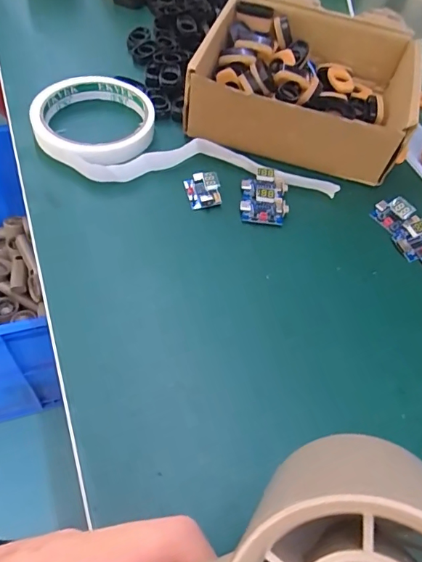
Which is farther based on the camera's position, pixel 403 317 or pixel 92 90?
pixel 92 90

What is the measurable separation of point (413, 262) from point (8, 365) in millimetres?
687

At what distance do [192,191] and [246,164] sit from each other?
0.174 feet

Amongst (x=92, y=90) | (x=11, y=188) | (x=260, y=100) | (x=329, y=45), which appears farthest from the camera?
(x=11, y=188)

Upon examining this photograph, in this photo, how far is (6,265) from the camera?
981mm

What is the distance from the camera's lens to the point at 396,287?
0.974 ft

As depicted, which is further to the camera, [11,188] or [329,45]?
[11,188]

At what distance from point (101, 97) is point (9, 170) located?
653 millimetres

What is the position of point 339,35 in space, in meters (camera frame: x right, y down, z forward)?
(0.114, -0.219, 0.400)

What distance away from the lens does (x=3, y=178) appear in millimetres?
950

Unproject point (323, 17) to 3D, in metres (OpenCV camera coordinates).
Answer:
(0.098, -0.231, 0.393)

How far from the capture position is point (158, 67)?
0.39 metres

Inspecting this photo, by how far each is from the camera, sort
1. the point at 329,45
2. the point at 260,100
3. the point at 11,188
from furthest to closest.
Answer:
the point at 11,188 > the point at 329,45 > the point at 260,100

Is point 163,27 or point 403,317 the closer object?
point 403,317

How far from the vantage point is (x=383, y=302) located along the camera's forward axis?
289 millimetres

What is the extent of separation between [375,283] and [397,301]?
0.059ft

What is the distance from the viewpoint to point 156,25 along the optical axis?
0.44 metres

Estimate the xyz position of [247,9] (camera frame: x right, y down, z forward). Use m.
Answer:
(0.032, -0.236, 0.392)

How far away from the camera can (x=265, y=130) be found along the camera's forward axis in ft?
1.09

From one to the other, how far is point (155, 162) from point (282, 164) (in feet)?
0.32

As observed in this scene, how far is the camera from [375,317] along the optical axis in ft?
0.93

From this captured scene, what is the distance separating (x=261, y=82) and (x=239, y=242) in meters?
0.14

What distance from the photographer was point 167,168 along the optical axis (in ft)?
1.12
